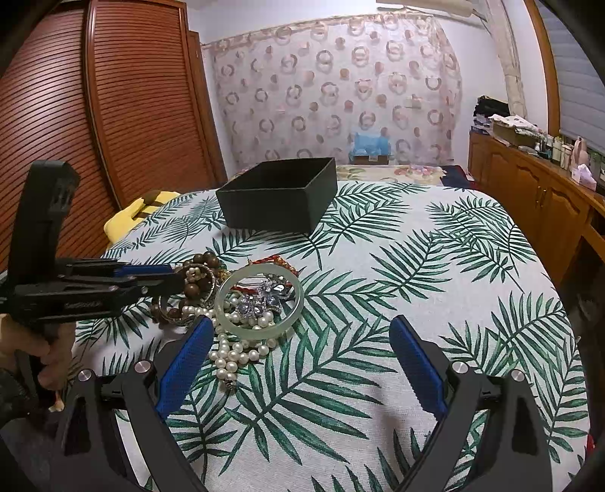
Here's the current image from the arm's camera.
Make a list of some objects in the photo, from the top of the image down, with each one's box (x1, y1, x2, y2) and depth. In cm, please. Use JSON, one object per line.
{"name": "patterned curtain", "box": [211, 11, 461, 168], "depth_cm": 171.3}
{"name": "cardboard box", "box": [350, 155, 389, 165], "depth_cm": 176.6}
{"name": "black box", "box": [216, 158, 337, 234], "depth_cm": 24.4}
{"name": "yellow chair", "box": [104, 190, 180, 244], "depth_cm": 55.1}
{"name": "pearl necklace", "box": [183, 290, 278, 389], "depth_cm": 14.1}

